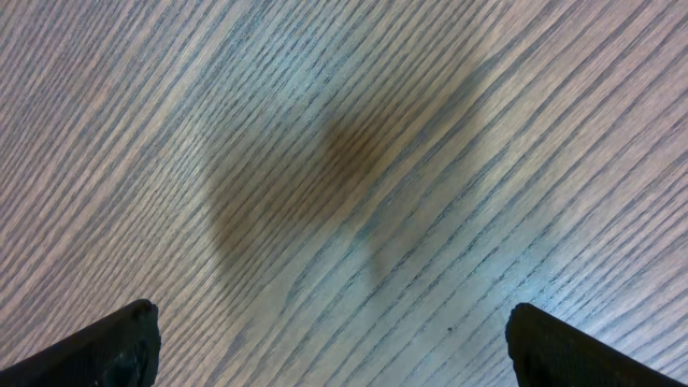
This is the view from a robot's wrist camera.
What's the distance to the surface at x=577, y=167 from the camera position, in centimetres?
The surface at x=577, y=167 sits about 14.6 cm away.
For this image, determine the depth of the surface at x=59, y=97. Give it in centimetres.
Roughly 14.9 cm from the viewpoint.
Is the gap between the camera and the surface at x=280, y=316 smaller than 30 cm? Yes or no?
Yes.
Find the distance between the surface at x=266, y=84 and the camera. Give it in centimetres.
14.4 cm or so.
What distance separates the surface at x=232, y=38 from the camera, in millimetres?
Roughly 140 mm from the viewpoint.
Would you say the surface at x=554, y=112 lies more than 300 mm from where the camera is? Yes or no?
No.
